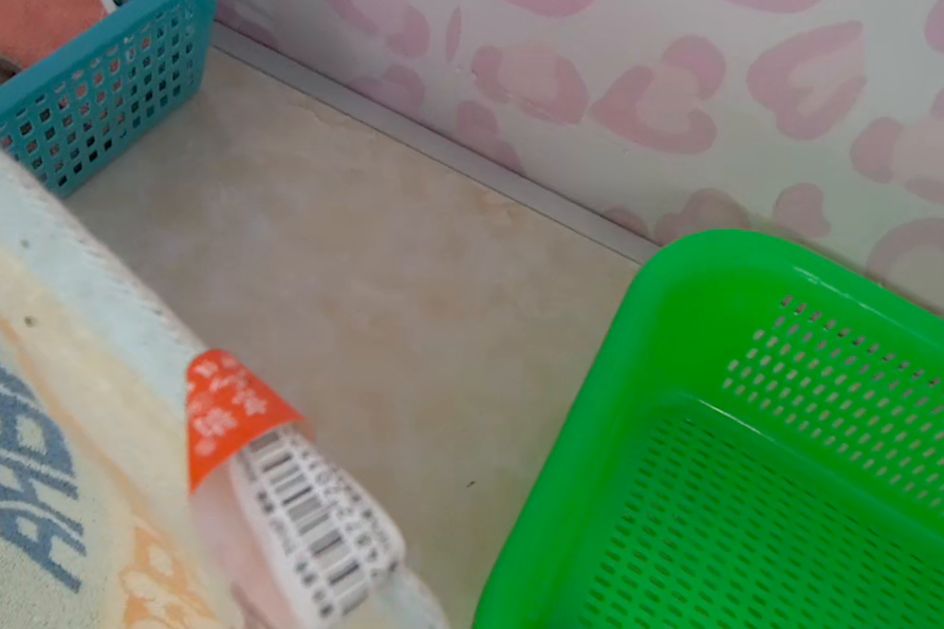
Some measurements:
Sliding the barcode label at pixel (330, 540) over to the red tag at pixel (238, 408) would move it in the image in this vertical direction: up.
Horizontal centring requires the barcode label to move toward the right.
